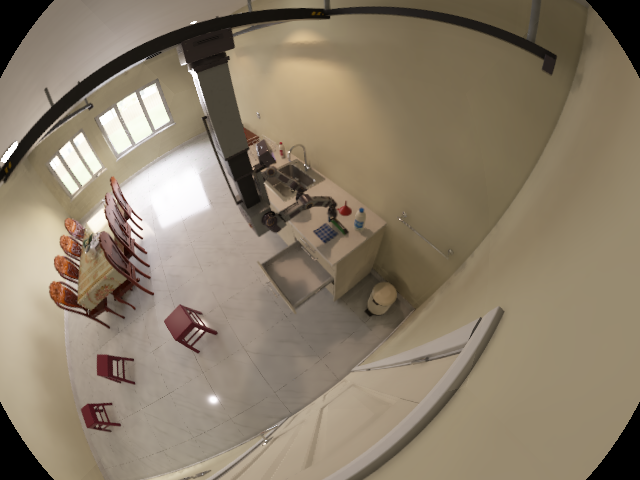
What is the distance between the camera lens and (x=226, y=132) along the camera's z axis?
36.42 inches

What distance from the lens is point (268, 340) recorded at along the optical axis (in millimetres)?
2092

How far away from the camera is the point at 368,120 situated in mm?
1294

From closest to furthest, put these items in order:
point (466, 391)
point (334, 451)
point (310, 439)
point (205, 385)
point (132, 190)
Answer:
point (466, 391) → point (334, 451) → point (310, 439) → point (205, 385) → point (132, 190)

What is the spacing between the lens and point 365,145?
1.47m

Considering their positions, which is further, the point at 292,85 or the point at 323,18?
the point at 292,85

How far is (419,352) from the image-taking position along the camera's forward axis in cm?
44.5

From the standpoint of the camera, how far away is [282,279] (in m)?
1.99

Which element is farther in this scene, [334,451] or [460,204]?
[460,204]

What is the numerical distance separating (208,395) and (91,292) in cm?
200.3

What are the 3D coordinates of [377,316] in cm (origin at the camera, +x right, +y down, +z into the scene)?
(62.7, 83.5, 220.1)

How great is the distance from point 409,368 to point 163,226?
4.08 m

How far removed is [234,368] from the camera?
6.228 ft

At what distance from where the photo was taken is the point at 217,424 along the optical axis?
4.923 feet

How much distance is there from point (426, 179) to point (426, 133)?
0.987 ft

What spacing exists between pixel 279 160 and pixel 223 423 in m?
3.03

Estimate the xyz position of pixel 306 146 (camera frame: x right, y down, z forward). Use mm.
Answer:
(-141, -980, 2117)

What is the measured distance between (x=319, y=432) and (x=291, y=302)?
1390 mm

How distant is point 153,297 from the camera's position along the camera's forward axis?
236.5 cm

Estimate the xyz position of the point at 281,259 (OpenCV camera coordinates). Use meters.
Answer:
(-0.383, 0.194, 2.123)

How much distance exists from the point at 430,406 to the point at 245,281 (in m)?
2.58

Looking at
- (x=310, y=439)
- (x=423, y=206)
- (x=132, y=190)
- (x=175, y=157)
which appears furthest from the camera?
(x=175, y=157)

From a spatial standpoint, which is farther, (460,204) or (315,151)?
(315,151)
